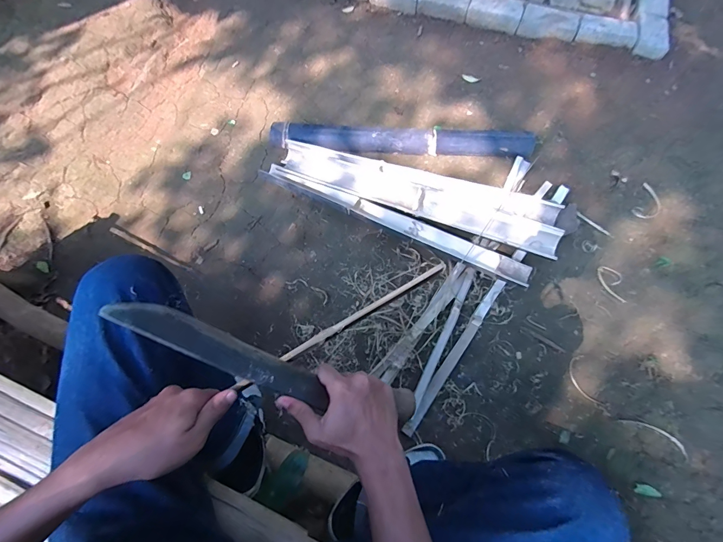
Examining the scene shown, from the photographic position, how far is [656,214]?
116.3 cm

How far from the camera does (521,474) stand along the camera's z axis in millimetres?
387

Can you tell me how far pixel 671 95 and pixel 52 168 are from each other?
227.9 centimetres

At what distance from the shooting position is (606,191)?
1207 mm

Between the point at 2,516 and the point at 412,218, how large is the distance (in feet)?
3.35

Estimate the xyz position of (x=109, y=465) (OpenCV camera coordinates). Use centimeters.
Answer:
(-20.0, 15.5, 28.9)

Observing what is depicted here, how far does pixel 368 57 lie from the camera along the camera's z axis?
150.9cm

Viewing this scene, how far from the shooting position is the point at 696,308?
1.05 meters

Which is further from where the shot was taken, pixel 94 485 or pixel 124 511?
pixel 124 511

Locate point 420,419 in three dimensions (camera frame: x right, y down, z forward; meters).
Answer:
(0.150, 0.377, 0.924)

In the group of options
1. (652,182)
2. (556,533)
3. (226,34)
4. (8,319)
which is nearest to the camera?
(556,533)

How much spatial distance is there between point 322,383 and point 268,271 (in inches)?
31.43

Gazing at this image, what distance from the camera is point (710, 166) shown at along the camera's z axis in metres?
1.24

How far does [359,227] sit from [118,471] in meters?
0.97

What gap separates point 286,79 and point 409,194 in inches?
30.15

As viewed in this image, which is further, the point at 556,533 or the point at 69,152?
the point at 69,152

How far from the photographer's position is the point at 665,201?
1.19 meters

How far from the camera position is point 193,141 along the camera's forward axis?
1361mm

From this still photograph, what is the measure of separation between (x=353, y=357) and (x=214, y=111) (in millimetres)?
1104

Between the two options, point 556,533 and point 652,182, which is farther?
point 652,182

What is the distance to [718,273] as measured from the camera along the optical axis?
1.09m

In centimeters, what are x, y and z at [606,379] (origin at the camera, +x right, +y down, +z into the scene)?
(66.1, 29.3, 98.0)

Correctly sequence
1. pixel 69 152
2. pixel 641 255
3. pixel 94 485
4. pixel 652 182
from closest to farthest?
1. pixel 94 485
2. pixel 641 255
3. pixel 652 182
4. pixel 69 152
